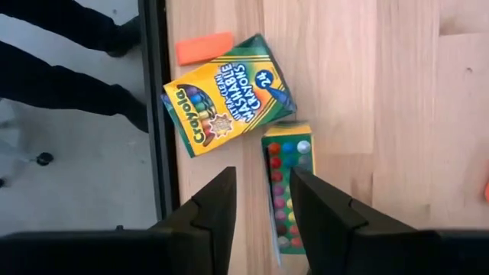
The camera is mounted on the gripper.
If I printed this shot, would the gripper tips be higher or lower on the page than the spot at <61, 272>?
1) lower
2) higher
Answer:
2
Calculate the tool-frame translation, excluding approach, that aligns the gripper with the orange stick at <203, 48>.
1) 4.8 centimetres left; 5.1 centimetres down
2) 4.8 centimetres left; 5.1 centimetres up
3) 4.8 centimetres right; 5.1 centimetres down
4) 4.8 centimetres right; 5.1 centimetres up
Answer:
2
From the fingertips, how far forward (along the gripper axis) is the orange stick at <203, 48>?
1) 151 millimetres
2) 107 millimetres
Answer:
1
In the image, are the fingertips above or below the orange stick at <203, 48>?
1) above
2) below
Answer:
2
